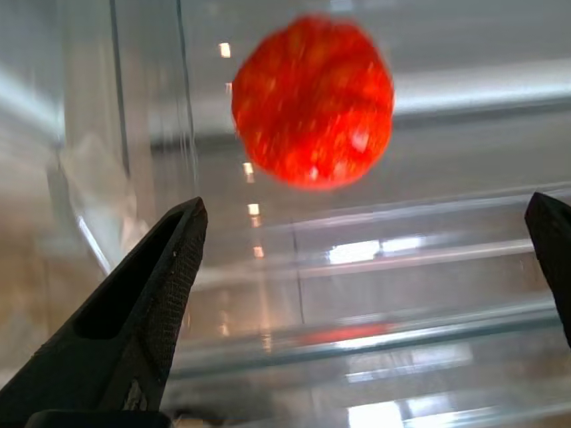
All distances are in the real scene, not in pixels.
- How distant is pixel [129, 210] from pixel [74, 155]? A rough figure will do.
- 2 inches
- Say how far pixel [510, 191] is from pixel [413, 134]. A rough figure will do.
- 3 inches
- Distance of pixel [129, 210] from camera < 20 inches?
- yes
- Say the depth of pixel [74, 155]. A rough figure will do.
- 12 inches
